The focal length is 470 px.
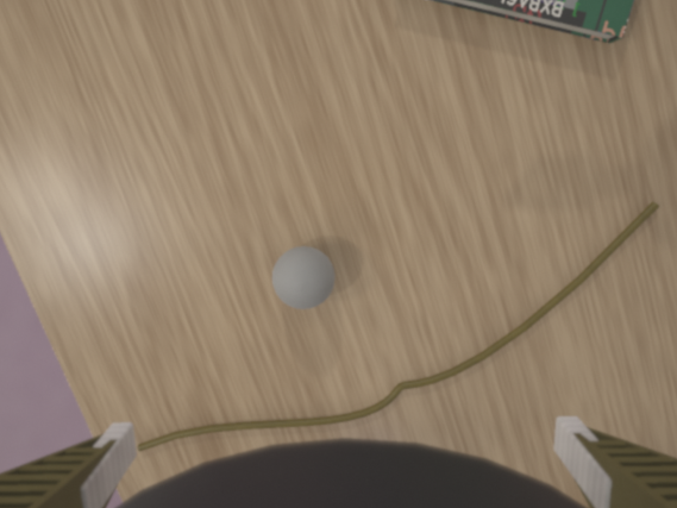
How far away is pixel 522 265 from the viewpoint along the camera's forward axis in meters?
0.317

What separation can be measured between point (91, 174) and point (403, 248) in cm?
21.3

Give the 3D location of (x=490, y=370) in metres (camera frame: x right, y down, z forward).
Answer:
(0.107, 0.082, 0.332)

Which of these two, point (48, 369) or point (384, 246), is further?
point (48, 369)

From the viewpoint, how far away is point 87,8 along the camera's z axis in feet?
0.952

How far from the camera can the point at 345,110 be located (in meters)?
0.299

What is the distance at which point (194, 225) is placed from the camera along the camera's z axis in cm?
31.5

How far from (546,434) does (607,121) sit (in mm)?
219

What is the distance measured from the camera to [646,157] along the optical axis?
0.992 feet

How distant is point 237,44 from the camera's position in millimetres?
293

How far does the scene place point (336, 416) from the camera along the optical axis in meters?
0.336

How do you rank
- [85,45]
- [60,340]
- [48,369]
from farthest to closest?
[48,369] → [60,340] → [85,45]

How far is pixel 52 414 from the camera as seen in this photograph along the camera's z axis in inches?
29.33

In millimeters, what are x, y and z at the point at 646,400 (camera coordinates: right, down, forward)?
(217, 103, 334)

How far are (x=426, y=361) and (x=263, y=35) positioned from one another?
9.49 inches

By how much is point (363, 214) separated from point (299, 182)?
1.86 inches

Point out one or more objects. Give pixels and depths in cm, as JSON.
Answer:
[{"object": "ball", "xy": [303, 277], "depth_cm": 28.1}]

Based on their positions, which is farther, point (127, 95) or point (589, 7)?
point (127, 95)
